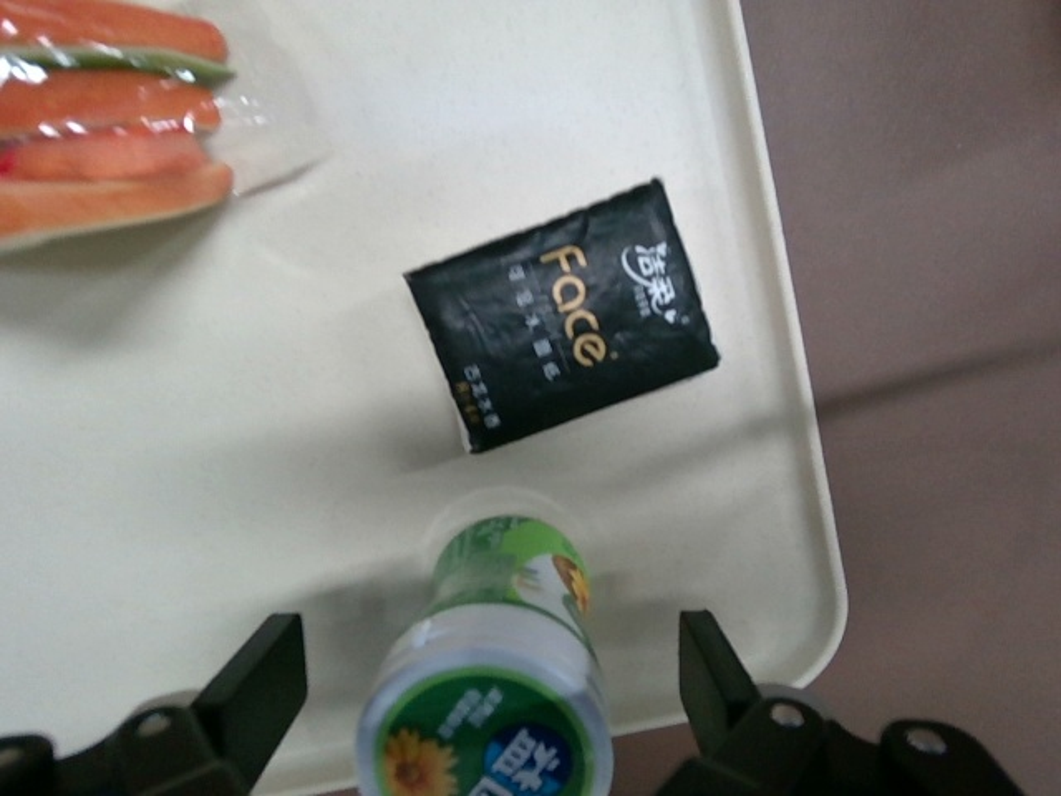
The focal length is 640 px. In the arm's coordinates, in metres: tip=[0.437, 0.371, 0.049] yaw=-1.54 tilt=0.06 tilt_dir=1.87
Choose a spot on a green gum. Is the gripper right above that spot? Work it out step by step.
Green gum: at (499, 662)
Going straight down, the gripper lands at: (497, 618)
Error right in the image ≈ 0.003 m
Error up in the image ≈ 0.006 m, after correcting for the viewing angle (in raw pixels, the point is below the landing spot)
Image right, in the arm's axes = (cos(yaw), sin(yaw)) = (cos(-1.54), sin(-1.54)) = (0.031, -1.000)
Image up, in the arm's axes = (-sin(yaw), cos(yaw)) = (1.000, 0.031)
Move = error right * image right + error up * image up = 0.003 * (0.031, -1.000) + 0.006 * (1.000, 0.031) = (0.006, -0.003) m
New position = tip + move = (0.437, 0.371) + (0.006, -0.003) = (0.443, 0.368) m
Length of the move = sqrt(0.006^2 + (-0.003)^2) = 0.007 m
Lined up (within 0.02 m)? 0.007 < 0.02, so yes
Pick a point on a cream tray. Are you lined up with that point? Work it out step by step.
Cream tray: at (249, 431)
Going straight down, the gripper lands at: (497, 618)
Error right in the image ≈ -0.086 m
Error up in the image ≈ 0.037 m
Image right, in the arm's axes = (cos(yaw), sin(yaw)) = (cos(-1.54), sin(-1.54)) = (0.031, -1.000)
Image up, in the arm's axes = (-sin(yaw), cos(yaw)) = (1.000, 0.031)
Move = error right * image right + error up * image up = -0.086 * (0.031, -1.000) + 0.037 * (1.000, 0.031) = (0.034, 0.087) m
New position = tip + move = (0.437, 0.371) + (0.034, 0.087) = (0.471, 0.458) m
Length of the move = sqrt(0.034^2 + 0.087^2) = 0.093 m
Lined up (within 0.02 m)? 0.093 >= 0.02, so no
